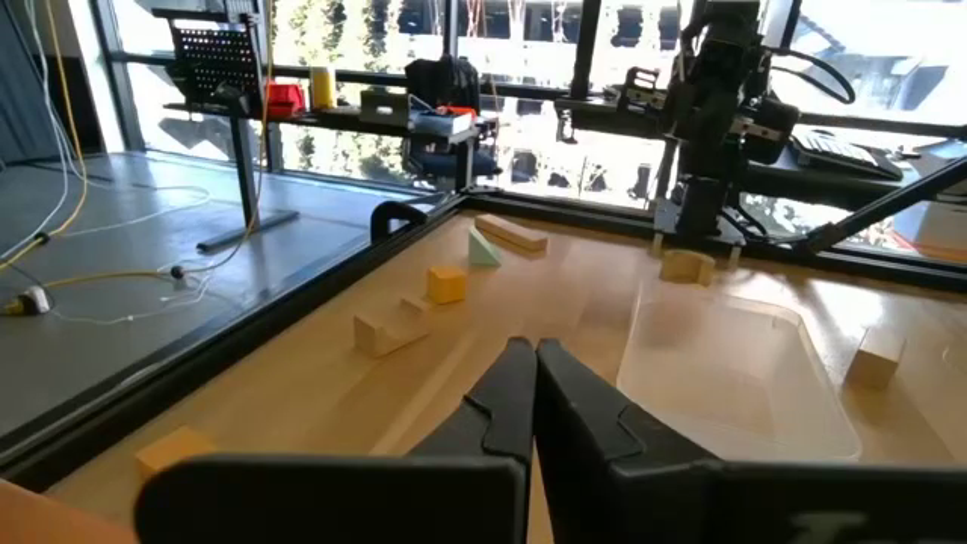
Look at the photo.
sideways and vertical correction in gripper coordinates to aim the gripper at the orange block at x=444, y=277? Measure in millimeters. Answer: 56mm to the left; 120mm down
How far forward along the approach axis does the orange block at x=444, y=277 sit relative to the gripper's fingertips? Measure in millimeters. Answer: 389mm
